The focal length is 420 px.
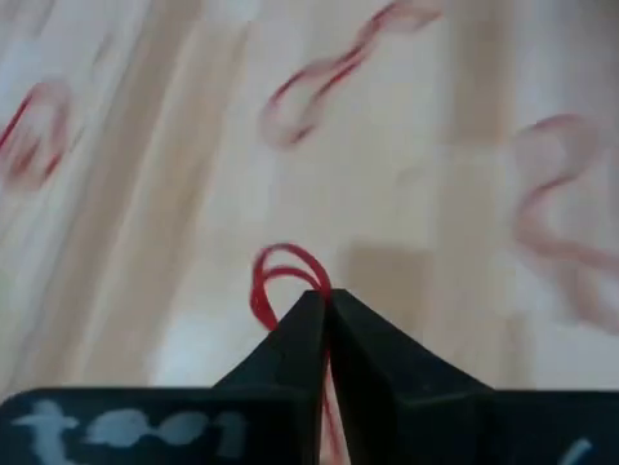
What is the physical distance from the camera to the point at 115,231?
0.799ft

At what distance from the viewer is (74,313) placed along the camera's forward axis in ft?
0.747

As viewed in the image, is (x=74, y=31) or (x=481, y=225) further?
(x=74, y=31)

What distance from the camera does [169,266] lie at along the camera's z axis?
0.236m

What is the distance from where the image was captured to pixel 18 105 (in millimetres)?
277

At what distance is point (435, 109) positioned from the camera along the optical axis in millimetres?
266

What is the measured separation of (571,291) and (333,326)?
19.1cm

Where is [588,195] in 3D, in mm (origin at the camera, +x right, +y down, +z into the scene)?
(159, -21, 244)

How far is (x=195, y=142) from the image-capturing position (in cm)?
26.3

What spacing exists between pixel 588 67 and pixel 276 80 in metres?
0.201

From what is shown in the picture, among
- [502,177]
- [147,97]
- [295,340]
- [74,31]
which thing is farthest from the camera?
[74,31]

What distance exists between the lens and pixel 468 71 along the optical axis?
275 mm

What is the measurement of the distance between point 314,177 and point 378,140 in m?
0.047

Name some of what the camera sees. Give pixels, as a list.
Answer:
- red rubber band [288,280]

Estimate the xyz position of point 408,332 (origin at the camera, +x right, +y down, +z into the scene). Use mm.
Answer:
(51, 52, 220)

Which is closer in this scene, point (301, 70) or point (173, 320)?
point (173, 320)

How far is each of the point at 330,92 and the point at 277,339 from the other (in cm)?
22.6

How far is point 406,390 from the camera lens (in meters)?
0.059
